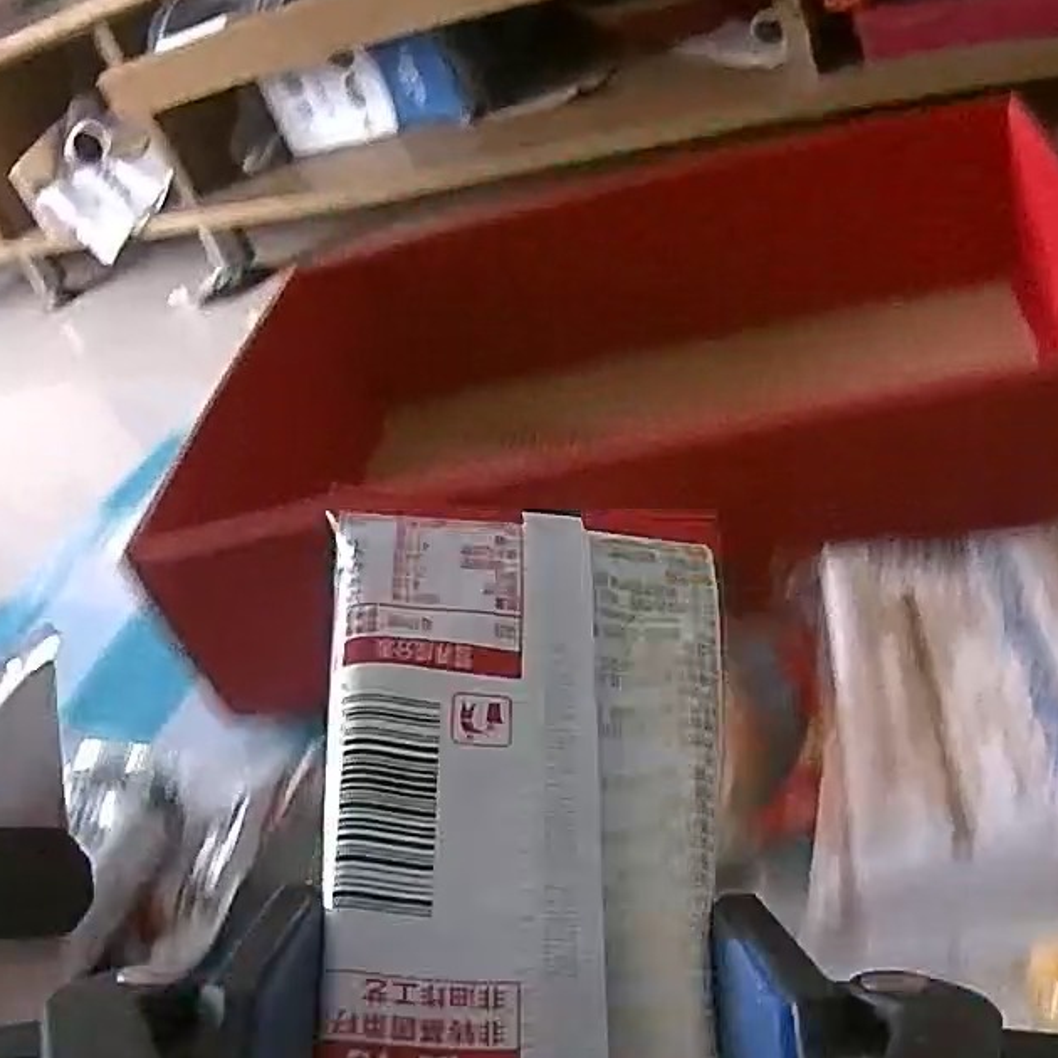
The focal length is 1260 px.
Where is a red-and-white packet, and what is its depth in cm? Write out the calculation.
Location: (519, 771)
Edge pixels: (321, 892), (712, 895)
Apparent span = √((712 - 321)² + (895 - 892)²) = 391 px
Physical span ≈ 4.0 cm
Distance = focal length × physical span / apparent span = 1260 × 4.0 / 391 = 12.9 cm
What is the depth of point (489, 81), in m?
1.15
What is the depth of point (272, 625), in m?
0.35
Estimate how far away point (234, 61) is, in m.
1.12
